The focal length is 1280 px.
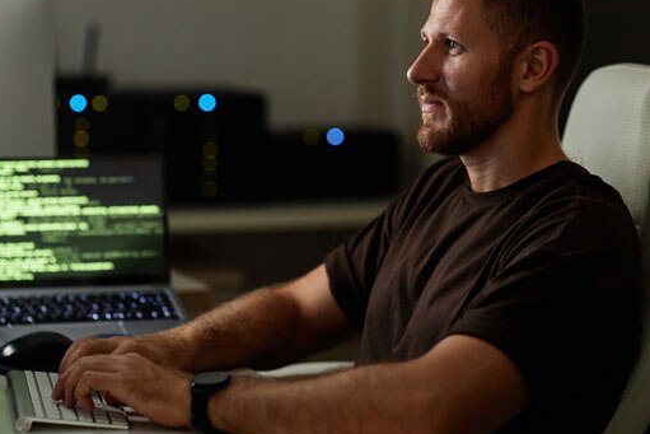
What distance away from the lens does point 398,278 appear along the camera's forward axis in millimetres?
1817

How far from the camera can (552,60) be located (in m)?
1.70

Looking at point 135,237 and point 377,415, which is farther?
point 135,237

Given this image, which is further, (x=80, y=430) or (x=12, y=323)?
(x=12, y=323)

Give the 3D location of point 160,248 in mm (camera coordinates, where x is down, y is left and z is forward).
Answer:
(53, 275, 2137)

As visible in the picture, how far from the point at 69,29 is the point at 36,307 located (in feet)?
7.40

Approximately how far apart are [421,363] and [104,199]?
88 cm

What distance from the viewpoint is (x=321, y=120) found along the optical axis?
437cm

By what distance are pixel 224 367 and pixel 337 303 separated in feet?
0.75

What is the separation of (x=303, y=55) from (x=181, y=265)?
100 centimetres

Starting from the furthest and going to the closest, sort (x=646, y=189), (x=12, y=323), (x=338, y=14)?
(x=338, y=14) > (x=12, y=323) > (x=646, y=189)

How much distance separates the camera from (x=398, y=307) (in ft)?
5.86

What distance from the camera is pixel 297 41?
14.2 ft

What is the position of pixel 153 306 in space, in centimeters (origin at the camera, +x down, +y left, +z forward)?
(14, 27, 202)

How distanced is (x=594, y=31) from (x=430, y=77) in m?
1.78

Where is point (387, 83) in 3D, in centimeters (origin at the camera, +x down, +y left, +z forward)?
(-46, -21, 438)

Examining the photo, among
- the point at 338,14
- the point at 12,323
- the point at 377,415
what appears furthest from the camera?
the point at 338,14

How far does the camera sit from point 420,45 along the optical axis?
412cm

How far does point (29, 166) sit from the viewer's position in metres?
2.08

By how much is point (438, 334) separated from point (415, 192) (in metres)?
0.37

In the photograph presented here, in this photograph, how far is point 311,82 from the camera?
14.3 ft

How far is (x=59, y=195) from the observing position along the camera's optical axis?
2.10 metres
